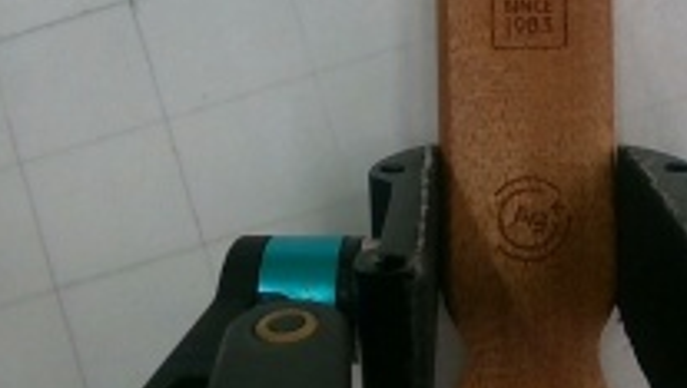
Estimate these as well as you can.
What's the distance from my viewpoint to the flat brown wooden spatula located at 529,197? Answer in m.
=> 0.086m
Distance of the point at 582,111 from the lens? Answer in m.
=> 0.085m
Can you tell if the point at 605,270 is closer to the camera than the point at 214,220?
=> yes
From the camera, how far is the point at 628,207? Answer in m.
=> 0.081m
